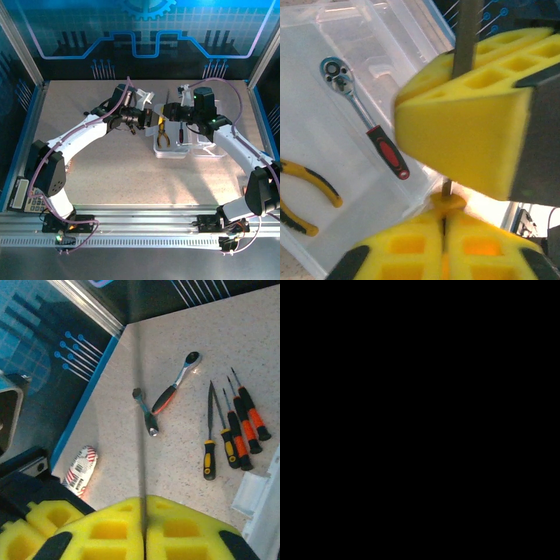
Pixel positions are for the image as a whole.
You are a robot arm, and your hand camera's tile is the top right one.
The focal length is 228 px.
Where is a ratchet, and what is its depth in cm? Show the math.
Pixel: (388, 153)
Edges: (324, 58), (409, 171)
Size in the image = √((409 − 324)² + (171 − 58)²) = 141 px
Actual size ≈ 14.7 cm
Depth = focal length × actual size / size in the image = 228 × 14.7 / 141 = 23.8 cm
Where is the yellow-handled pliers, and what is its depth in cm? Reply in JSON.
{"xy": [316, 184], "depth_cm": 25.7}
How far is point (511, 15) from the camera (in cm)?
53.4
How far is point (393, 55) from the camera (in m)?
0.42
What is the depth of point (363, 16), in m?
0.40
